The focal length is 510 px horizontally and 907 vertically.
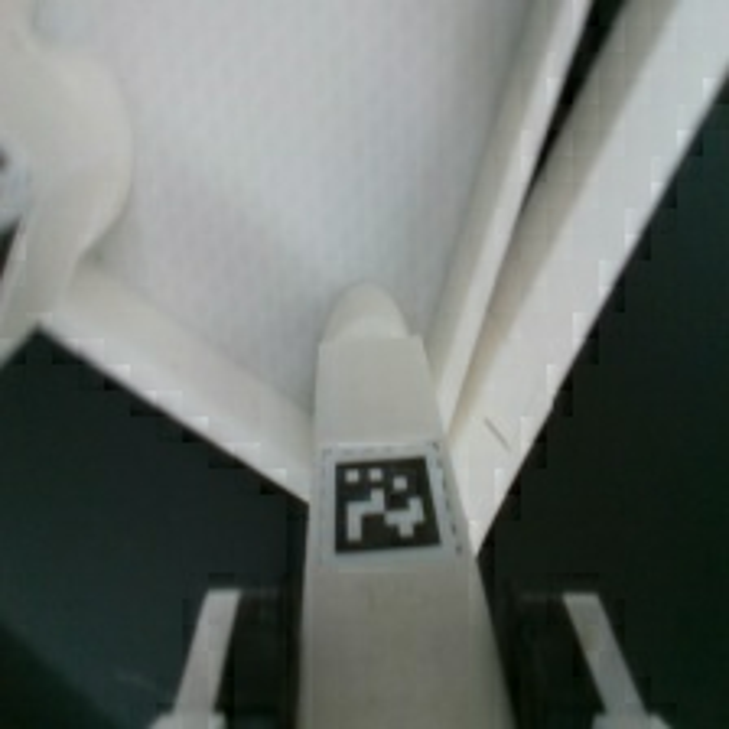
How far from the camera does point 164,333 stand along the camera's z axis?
171 millimetres

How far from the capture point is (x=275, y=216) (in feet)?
0.58

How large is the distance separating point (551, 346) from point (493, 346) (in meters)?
0.02

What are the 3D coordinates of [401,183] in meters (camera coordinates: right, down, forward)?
(0.011, -0.034, 0.176)

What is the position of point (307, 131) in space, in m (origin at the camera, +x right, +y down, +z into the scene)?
(-0.021, -0.042, 0.171)

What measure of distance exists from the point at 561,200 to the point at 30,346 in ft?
0.60

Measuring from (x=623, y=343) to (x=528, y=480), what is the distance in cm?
4.6

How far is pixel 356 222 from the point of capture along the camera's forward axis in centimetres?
17.8

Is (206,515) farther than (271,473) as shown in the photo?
Yes

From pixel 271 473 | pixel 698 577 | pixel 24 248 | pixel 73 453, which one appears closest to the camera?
pixel 24 248

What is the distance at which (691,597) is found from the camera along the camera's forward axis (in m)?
0.22

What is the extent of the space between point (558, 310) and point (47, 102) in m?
0.14

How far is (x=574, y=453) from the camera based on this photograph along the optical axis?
0.665ft

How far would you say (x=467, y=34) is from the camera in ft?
0.55

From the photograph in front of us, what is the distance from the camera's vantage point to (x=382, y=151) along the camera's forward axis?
6.84 inches

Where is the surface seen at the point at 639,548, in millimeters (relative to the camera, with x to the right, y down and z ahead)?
(111, 44, 213)

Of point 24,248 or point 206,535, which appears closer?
point 24,248

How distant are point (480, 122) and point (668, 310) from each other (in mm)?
85

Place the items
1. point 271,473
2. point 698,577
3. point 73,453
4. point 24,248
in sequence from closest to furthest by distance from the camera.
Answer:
point 24,248, point 271,473, point 73,453, point 698,577

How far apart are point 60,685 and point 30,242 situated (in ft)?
0.46

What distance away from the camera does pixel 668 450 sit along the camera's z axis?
205 mm

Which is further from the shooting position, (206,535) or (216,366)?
(206,535)

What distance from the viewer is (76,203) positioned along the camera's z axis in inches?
5.15
